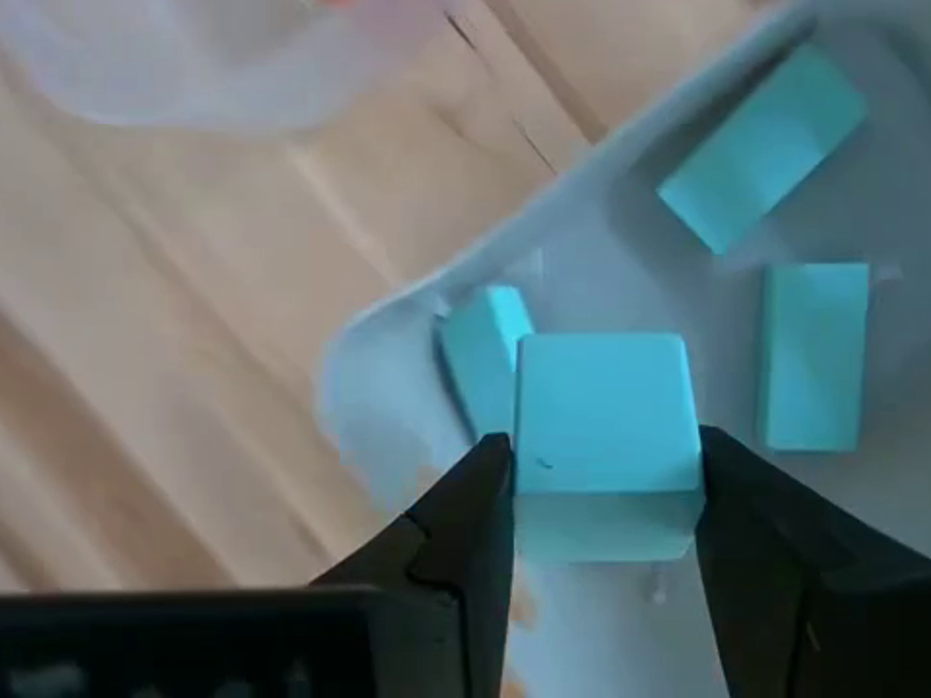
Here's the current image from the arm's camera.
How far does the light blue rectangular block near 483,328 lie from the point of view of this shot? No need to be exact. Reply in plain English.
The range from the camera to the light blue rectangular block near 483,328 is 8 inches.

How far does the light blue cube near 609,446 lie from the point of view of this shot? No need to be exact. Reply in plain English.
The range from the camera to the light blue cube near 609,446 is 4 inches.

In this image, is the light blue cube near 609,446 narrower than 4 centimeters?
Yes

